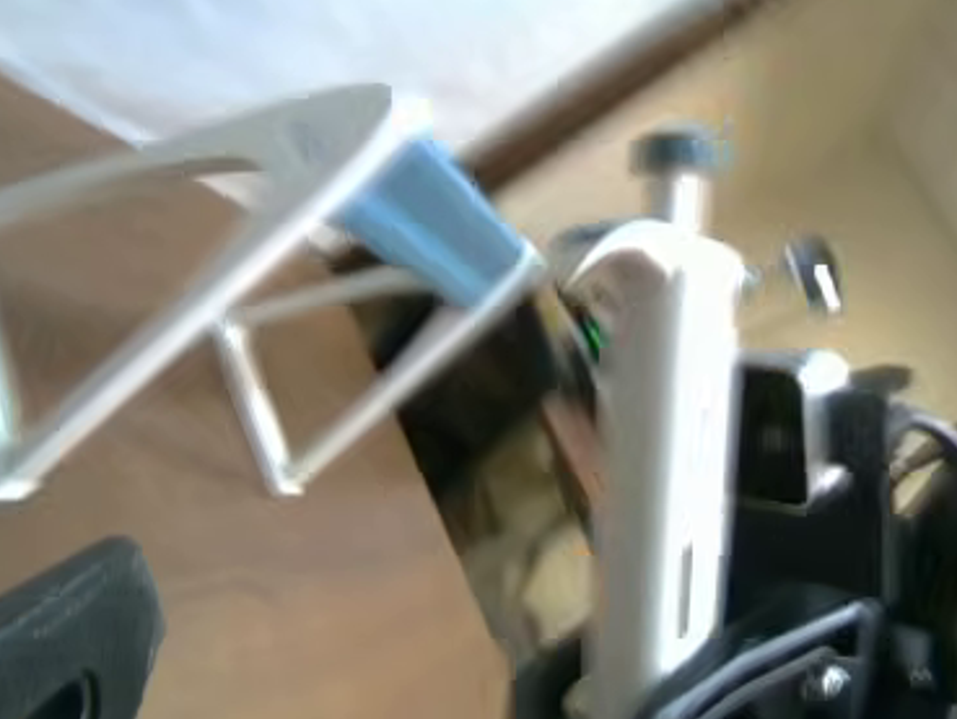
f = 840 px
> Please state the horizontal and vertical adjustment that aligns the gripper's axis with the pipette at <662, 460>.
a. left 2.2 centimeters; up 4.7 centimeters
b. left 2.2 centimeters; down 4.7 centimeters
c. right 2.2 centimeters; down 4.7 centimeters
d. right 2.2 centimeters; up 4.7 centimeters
c
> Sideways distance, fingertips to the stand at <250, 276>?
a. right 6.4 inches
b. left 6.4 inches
b
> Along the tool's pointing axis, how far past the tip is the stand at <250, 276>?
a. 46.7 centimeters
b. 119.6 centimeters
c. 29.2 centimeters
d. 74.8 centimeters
c
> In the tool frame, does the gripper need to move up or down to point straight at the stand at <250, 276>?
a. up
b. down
b
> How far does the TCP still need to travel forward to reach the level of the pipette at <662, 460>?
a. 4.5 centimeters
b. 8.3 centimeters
b
